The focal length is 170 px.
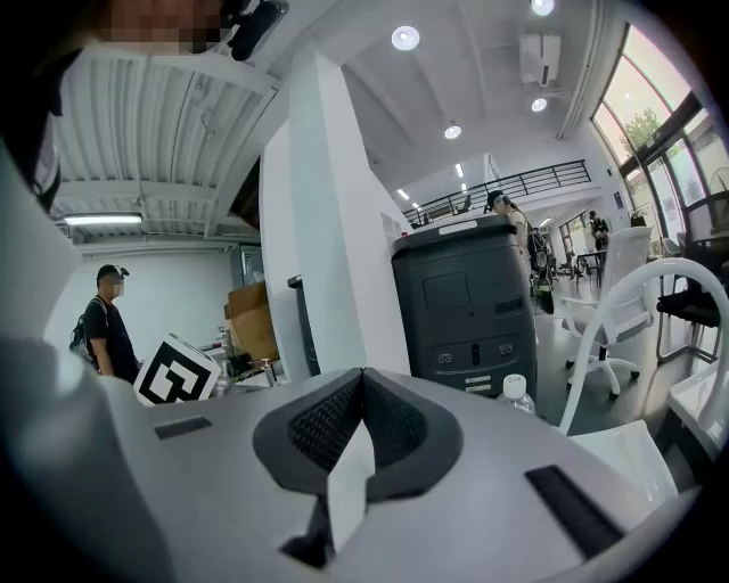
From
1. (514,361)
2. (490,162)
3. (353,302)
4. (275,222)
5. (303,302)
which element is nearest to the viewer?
(353,302)

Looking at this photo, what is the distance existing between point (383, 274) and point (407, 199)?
6.187m

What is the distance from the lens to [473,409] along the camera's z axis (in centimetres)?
5.4

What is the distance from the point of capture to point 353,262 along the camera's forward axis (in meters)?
0.430

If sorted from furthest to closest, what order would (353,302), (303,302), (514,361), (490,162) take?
(490,162) → (303,302) → (514,361) → (353,302)

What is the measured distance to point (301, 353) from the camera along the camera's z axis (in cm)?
117.9

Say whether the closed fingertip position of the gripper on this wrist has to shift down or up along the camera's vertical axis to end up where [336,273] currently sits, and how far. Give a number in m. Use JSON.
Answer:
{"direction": "up", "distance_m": 0.089}

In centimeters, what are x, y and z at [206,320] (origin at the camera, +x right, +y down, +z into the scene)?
(-307.9, 63.5, 262.1)

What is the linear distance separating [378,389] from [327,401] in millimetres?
31

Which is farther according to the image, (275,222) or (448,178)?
(448,178)

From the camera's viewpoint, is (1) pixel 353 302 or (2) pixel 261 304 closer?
(1) pixel 353 302

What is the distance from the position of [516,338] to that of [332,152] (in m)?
0.882

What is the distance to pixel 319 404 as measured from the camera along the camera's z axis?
0.066 meters

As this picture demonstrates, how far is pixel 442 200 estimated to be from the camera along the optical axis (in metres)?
5.181

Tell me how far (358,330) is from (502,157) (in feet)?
21.760

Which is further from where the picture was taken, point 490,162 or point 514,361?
point 490,162

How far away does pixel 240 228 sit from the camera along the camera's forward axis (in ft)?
8.390

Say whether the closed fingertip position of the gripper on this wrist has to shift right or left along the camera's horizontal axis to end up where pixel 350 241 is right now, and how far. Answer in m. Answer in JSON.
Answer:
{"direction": "left", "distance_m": 0.031}

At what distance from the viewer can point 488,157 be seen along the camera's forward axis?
3.923 metres

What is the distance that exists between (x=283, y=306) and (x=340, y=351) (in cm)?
88.3

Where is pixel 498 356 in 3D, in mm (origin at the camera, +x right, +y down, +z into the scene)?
(488, 253, 514)

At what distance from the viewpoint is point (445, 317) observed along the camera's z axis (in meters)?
0.578

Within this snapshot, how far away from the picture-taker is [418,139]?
3807 mm

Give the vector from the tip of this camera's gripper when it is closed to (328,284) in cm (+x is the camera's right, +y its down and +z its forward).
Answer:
(-9.1, -6.3, 34.8)

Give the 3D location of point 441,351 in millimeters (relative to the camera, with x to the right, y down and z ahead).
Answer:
(283, 236, 588)

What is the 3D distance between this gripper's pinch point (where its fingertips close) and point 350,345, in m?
0.342

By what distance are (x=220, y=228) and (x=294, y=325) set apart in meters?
2.653
